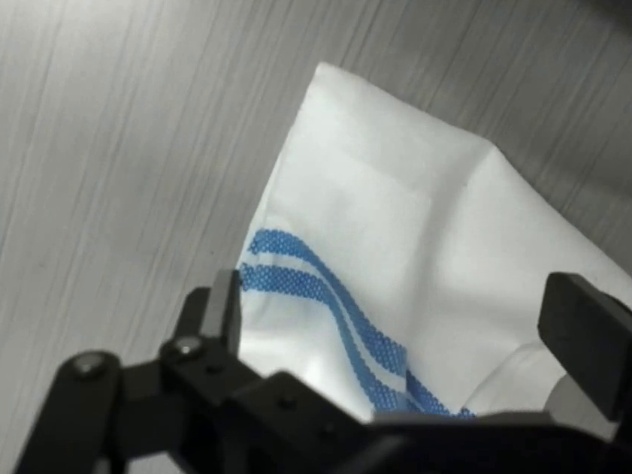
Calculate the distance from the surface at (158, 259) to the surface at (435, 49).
The Euclidean distance from the surface at (158, 259) to the surface at (435, 49) measures 13.3 cm.
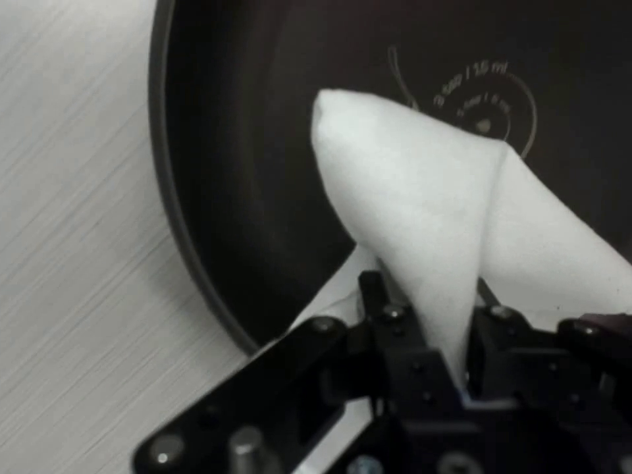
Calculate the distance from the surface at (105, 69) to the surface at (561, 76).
The Euclidean distance from the surface at (105, 69) to the surface at (561, 76) measures 21.4 cm.
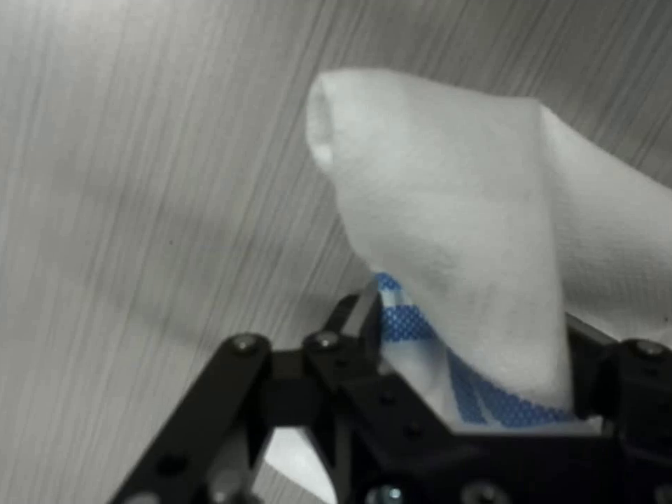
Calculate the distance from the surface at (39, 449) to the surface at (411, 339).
The Euclidean distance from the surface at (39, 449) to the surface at (411, 339) measures 14.7 cm.
